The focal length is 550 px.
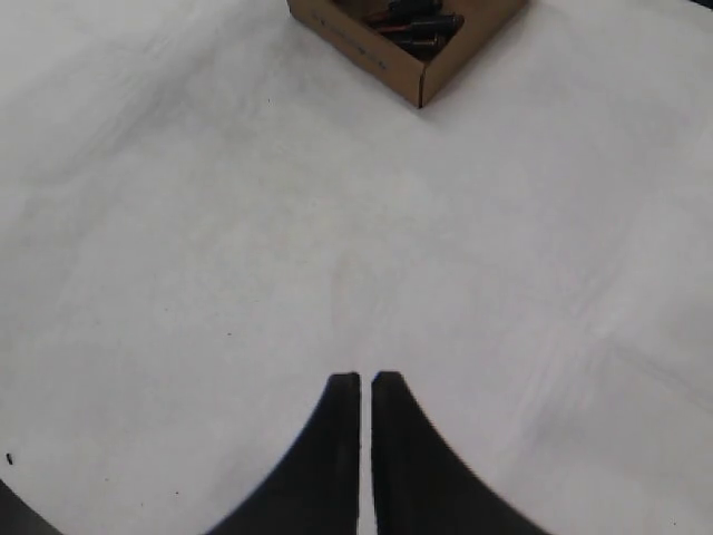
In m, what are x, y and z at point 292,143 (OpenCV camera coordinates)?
(-0.055, -0.083, 0.446)

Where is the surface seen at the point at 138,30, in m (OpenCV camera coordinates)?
(-0.197, -0.191, 0.492)

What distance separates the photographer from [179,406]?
383 mm

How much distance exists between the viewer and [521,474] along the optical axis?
1.167ft

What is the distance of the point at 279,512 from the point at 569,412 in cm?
34.0

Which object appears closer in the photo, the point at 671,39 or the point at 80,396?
the point at 80,396

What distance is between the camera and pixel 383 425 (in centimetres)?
9.3

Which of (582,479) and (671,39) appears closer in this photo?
(582,479)

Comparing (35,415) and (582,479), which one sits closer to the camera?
(582,479)

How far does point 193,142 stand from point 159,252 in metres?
0.096

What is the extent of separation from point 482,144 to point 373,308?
15.8cm

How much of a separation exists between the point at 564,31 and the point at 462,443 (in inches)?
13.44

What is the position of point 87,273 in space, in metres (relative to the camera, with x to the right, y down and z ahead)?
(-0.208, 0.021, 0.421)

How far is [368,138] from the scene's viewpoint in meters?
0.443

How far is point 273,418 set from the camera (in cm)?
37.6

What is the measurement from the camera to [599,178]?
419 millimetres

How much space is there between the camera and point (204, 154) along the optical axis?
0.448 meters

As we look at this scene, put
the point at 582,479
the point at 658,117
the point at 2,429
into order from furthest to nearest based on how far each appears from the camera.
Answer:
the point at 658,117
the point at 2,429
the point at 582,479

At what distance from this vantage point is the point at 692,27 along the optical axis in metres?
0.457

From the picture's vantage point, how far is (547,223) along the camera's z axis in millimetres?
410

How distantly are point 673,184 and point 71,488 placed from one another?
47.7 centimetres

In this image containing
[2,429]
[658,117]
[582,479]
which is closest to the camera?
[582,479]

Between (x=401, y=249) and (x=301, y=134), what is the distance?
5.05 inches
